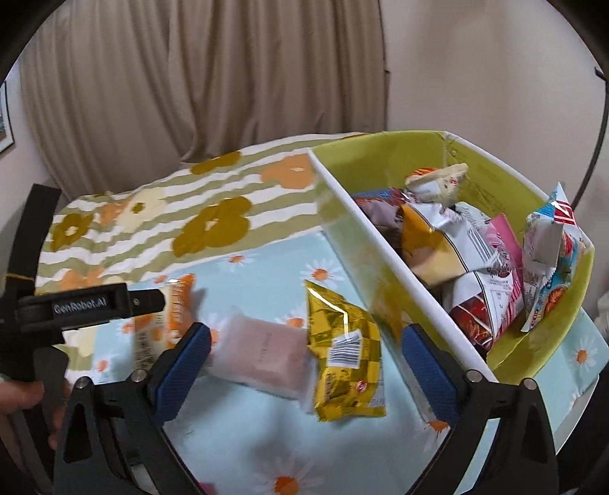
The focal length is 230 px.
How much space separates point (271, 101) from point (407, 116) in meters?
0.746

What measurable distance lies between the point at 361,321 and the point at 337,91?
54.27 inches

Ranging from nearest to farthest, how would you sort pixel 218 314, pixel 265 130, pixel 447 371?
pixel 447 371 < pixel 218 314 < pixel 265 130

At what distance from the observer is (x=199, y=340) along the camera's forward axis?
9.7 centimetres

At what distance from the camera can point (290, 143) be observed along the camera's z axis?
3.457ft

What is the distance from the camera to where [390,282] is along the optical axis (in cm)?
15.3

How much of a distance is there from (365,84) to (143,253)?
1412 mm

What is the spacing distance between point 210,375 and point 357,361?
154mm

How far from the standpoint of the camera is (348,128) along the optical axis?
1.296m

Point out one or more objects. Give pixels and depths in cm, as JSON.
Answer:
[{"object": "yellow-green box", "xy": [381, 259], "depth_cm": 15.5}, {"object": "pale pink packet", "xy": [267, 354], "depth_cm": 19.4}, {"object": "yellow foil packet", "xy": [343, 350], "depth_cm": 15.6}]

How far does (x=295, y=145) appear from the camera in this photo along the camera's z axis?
1029 mm

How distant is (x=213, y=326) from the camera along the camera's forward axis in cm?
24.8

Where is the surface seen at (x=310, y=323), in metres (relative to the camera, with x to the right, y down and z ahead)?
(0.005, 0.053, 0.187)

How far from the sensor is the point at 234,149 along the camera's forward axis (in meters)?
1.227

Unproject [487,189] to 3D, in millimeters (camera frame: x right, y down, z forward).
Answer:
(265, -101, 252)

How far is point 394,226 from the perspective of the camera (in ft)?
0.669

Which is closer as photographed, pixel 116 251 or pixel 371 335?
pixel 371 335

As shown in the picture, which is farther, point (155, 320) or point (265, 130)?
point (265, 130)
